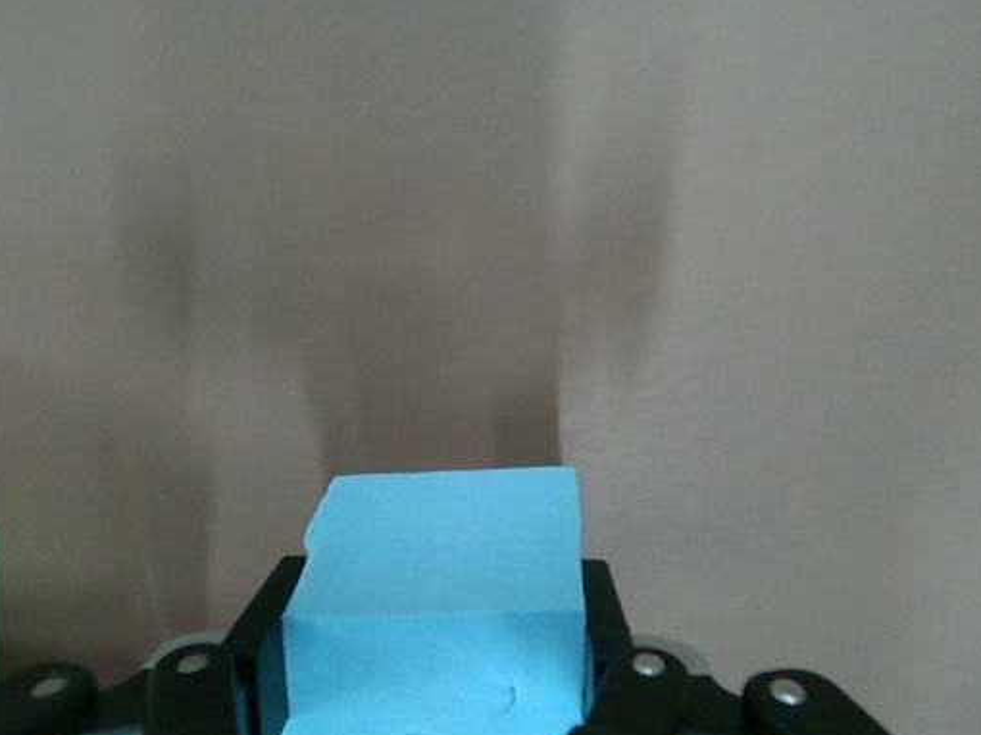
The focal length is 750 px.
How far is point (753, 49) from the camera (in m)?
0.185
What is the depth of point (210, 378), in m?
0.211
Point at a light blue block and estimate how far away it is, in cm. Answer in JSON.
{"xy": [433, 626], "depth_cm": 12.8}
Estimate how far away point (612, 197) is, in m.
0.195
